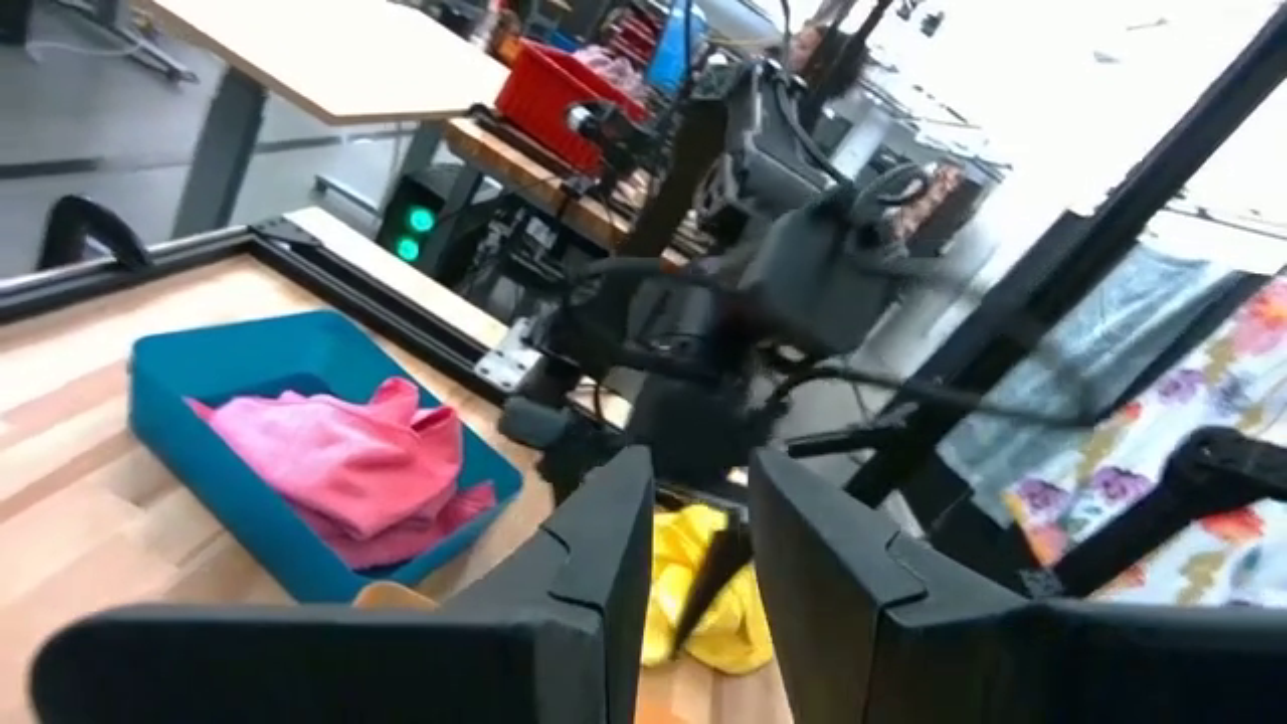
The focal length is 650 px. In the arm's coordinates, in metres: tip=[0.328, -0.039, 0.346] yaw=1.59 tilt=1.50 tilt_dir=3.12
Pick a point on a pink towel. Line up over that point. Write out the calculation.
Pink towel: at (362, 453)
Going straight down, the gripper lands: below the picture
Gap right in the picture ≈ -0.088 m
Gap up in the picture ≈ 0.311 m
Picture right, in the arm's axes = (cos(yaw), sin(yaw)) = (cos(1.59), sin(1.59)) = (-0.019, 1.000)
Picture up, in the arm's axes = (-sin(yaw), cos(yaw)) = (-1.000, -0.019)
Move = gap right · picture right + gap up · picture up = -0.088 · (-0.019, 1.000) + 0.311 · (-1.000, -0.019) = (-0.309, -0.094) m
New position = tip + move = (0.328, -0.039) + (-0.309, -0.094) = (0.019, -0.133) m
Distance to move = √((-0.309)² + (-0.094)²) = 0.323 m
Lined up before the move (within 0.02 m)? 0.323 ≥ 0.02, so no
